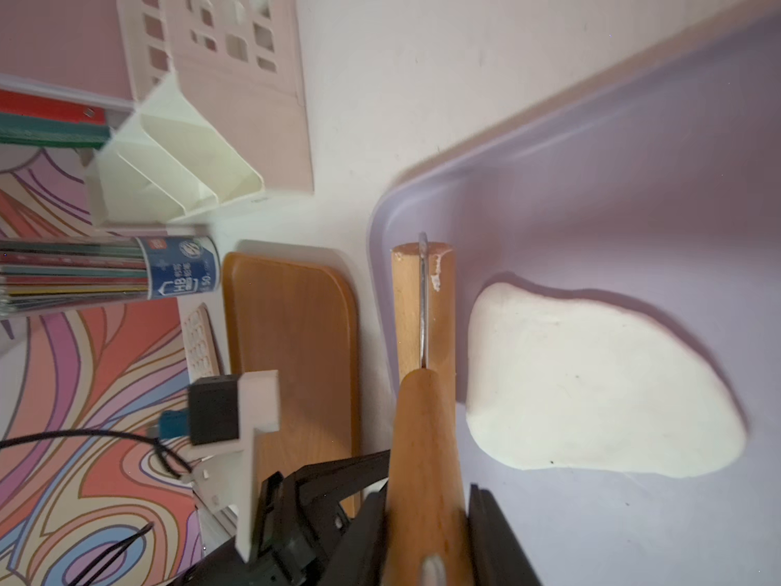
- If this photo were printed as a transparency, would the dough appear on the right or left when viewed face-down?
- Left
- Between the claim that the dough is further left than the roller and the claim that the roller is further left than the dough, which is mistaken, the first claim or the second claim?
- The first claim
- Would swinging the camera right bring the lavender tray at [758, 216] closer to the middle of the image?
- Yes
